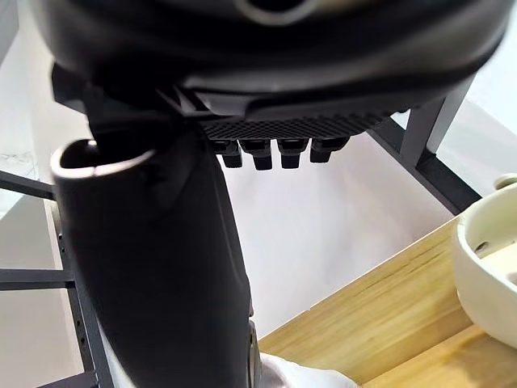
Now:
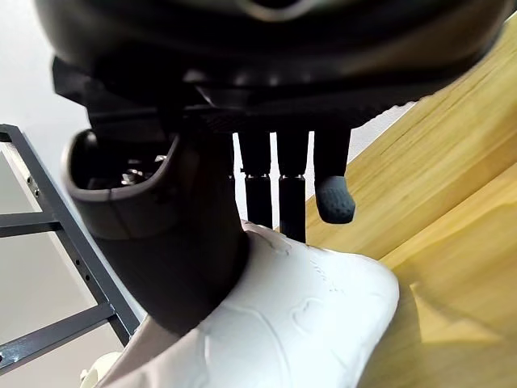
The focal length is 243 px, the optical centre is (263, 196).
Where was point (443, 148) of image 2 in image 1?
[402, 304]
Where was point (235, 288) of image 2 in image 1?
out of view
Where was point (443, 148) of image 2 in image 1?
[403, 304]
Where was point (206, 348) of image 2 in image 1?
out of view
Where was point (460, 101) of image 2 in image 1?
[416, 268]
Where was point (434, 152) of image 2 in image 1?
[396, 306]
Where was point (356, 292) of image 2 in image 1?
out of view
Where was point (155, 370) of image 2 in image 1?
out of view
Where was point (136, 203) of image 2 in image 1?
on the gripper
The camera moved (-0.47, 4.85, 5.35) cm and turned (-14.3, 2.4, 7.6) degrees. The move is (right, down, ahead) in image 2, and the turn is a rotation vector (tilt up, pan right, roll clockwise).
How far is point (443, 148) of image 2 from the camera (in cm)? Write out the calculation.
In image 1: (402, 304)
Lens distortion: small
Corrected for the turn = (402, 304) rotated by (14.3, -2.4, -7.6) degrees = (389, 219)
Disparity in y = 219 - 148 = 71 px
Pixels from centre = 219 - 196 = 23 px
Depth = (focal length × move down - pixels from centre × move ahead) / disparity = (243 × 4.85 - 23 × 5.35) / 71 = (1178.55 - 123.05) / 71 = 1055.5 / 71 = 14.9 cm
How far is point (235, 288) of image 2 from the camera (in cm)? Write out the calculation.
In image 1: out of view, so can't triangulate
Depth ≈ 6.3 cm
